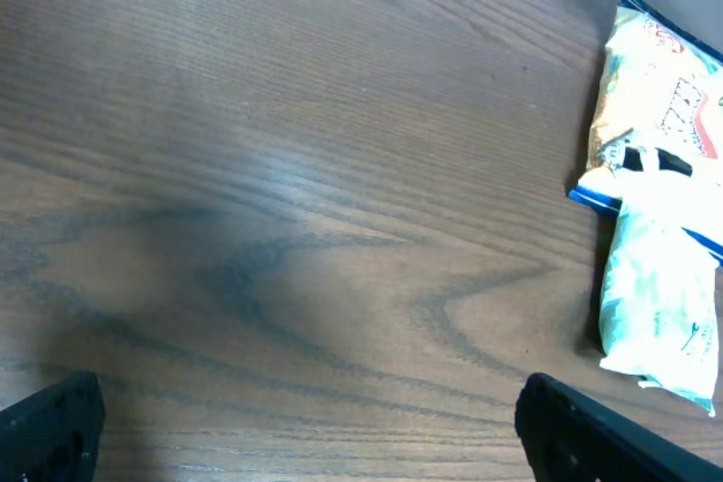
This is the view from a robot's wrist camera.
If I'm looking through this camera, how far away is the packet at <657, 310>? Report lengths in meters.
The camera sees the packet at <657, 310> at a depth of 0.257m.

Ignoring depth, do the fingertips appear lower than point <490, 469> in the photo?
No.

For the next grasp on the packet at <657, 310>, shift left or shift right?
With respect to the fingers, the packet at <657, 310> is located on the right.

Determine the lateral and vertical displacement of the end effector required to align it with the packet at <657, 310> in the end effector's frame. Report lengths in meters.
Aligning the claw with the packet at <657, 310> in the end effector's frame takes 0.209m to the right and 0.077m down.

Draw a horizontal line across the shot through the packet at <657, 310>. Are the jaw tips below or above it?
In the shot, the jaw tips are below the packet at <657, 310>.

